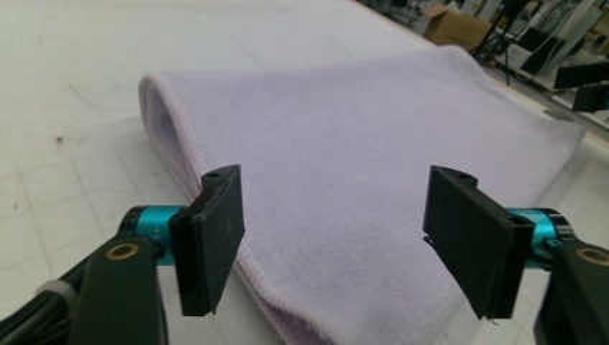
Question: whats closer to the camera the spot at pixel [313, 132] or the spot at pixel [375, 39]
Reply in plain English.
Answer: Between the spot at pixel [375, 39] and the spot at pixel [313, 132], the nearer to the camera turns out to be the spot at pixel [313, 132].

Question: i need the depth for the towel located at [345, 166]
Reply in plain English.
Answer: The camera is separated from the towel located at [345, 166] by 7.9 inches.

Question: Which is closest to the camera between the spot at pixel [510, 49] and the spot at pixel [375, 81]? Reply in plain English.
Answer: Comparing how far the spot at pixel [510, 49] and the spot at pixel [375, 81] are from the camera, the nearer is the spot at pixel [375, 81].

